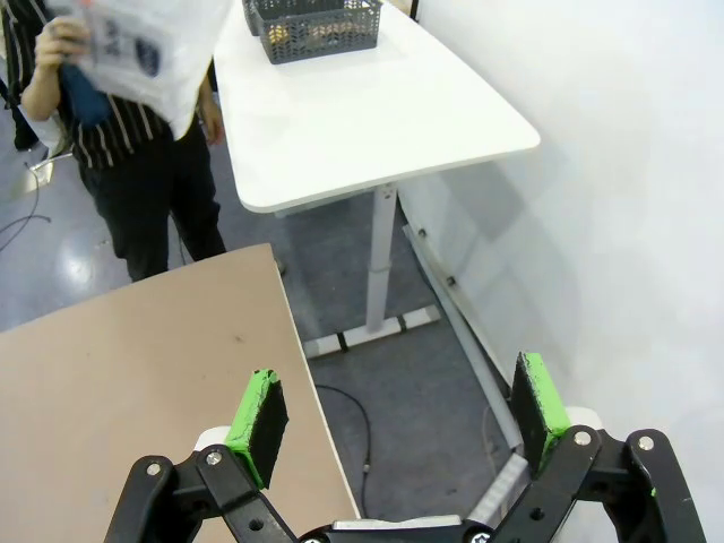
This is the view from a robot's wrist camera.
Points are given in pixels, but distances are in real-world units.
distance from the spot at pixel x=242, y=425 to the spot at pixel x=424, y=356 is roughly 1.40 m
The real-world distance between the spot at pixel x=424, y=308 and the spot at pixel x=359, y=352 is approximately 0.31 m.
In camera coordinates, the spot at pixel x=338, y=321 has a depth of 1.55 m.
Looking at the spot at pixel x=424, y=356 and the spot at pixel x=194, y=308, what sits nearer the lens is the spot at pixel x=194, y=308.
The distance of the spot at pixel x=338, y=321 from the spot at pixel x=583, y=436 is about 1.48 m.
